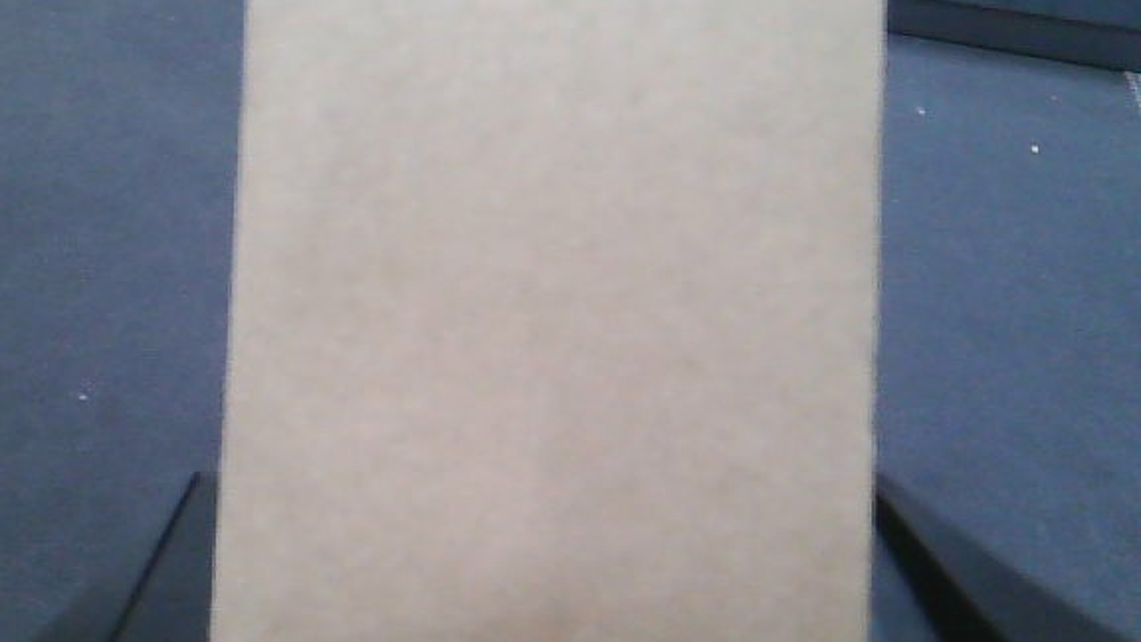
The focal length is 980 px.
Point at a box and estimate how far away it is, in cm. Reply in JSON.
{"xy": [547, 218], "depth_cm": 8.1}
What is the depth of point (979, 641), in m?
0.08
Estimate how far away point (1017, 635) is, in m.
0.08
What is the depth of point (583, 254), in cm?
8.1
